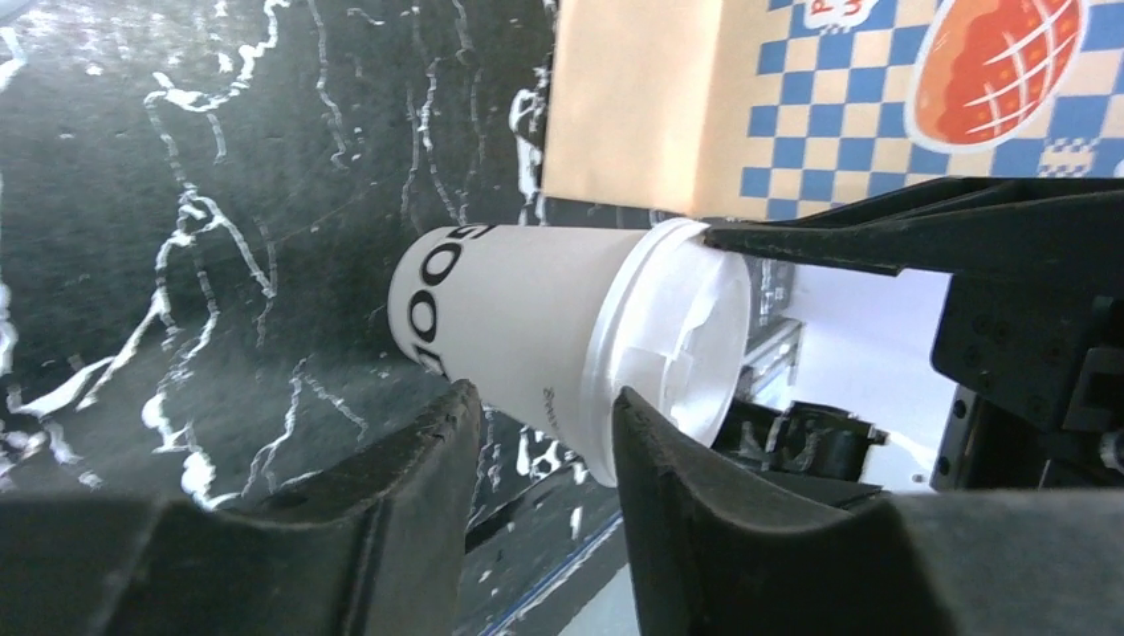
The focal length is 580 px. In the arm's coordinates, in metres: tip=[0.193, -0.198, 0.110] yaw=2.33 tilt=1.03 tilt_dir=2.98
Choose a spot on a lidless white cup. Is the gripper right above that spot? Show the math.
Lidless white cup: at (563, 314)
Spot straight below the gripper: (326, 319)
Error right in the picture ≈ 0.019 m
Error up in the picture ≈ 0.015 m
Picture right, in the arm's axes = (cos(yaw), sin(yaw)) = (cos(2.33), sin(2.33)) = (-0.688, 0.725)
Picture up, in the arm's axes = (-sin(yaw), cos(yaw)) = (-0.725, -0.688)
Move = error right × picture right + error up × picture up = 0.019 × (-0.688, 0.725) + 0.015 × (-0.725, -0.688) = (-0.024, 0.003) m
New position = tip + move = (0.193, -0.198) + (-0.024, 0.003) = (0.169, -0.195) m
Length of the move = √((-0.024)² + 0.003²) = 0.024 m
Lined up (within 0.02 m)? 0.024 ≥ 0.02, so no
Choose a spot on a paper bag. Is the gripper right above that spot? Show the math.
Paper bag: at (750, 109)
Spot straight below the gripper: (326, 319)
Error right in the picture ≈ 0.135 m
Error up in the picture ≈ 0.073 m
Picture right, in the arm's axes = (cos(yaw), sin(yaw)) = (cos(2.33), sin(2.33)) = (-0.688, 0.725)
Picture up, in the arm's axes = (-sin(yaw), cos(yaw)) = (-0.725, -0.688)
Move = error right × picture right + error up × picture up = 0.135 × (-0.688, 0.725) + 0.073 × (-0.725, -0.688) = (-0.146, 0.048) m
New position = tip + move = (0.193, -0.198) + (-0.146, 0.048) = (0.047, -0.150) m
Length of the move = √((-0.146)² + 0.048²) = 0.154 m
Lined up (within 0.02 m)? 0.154 ≥ 0.02, so no
